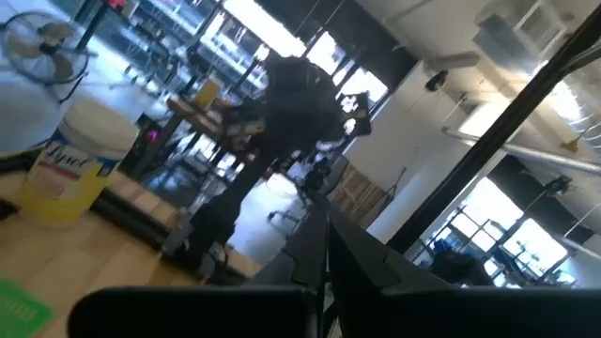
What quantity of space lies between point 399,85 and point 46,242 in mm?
4770

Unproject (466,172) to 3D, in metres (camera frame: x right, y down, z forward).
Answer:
(0.352, 0.001, 0.650)

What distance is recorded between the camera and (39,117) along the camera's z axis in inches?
90.89

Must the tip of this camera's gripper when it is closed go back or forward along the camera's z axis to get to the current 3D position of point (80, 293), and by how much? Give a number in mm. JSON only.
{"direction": "forward", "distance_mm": 346}

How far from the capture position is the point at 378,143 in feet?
15.625

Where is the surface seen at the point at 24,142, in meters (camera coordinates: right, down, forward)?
(-1.825, -0.195, 1.977)

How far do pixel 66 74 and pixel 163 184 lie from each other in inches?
53.92

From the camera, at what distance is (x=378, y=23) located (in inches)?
174.03

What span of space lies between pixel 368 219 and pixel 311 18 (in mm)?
3182

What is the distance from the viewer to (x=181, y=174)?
9.075ft

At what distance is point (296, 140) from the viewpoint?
1.122 feet

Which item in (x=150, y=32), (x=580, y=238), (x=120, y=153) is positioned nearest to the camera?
(x=120, y=153)

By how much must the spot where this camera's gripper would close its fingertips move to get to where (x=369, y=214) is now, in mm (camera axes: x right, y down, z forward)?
(1080, 673, 4836)

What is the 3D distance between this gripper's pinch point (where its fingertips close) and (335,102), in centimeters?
27.8

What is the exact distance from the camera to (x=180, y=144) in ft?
9.599

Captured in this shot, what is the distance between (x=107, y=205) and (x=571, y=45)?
3.297 feet

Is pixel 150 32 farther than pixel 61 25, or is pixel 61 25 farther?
pixel 150 32

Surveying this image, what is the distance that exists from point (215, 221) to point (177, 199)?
1963 millimetres

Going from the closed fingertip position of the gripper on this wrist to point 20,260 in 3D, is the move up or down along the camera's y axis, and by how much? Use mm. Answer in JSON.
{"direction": "down", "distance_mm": 109}

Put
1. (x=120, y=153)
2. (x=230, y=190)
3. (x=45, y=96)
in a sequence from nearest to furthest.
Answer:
(x=120, y=153) < (x=230, y=190) < (x=45, y=96)

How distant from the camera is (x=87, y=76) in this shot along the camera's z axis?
3.346m

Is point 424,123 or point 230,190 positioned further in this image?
point 424,123

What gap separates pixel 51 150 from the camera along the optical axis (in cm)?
47.4

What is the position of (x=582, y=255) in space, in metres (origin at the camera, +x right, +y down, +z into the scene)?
(4.132, 1.237, 4.436)

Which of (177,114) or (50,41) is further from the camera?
(50,41)

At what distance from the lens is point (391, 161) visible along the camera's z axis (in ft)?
15.788

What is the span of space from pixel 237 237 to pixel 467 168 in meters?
2.482
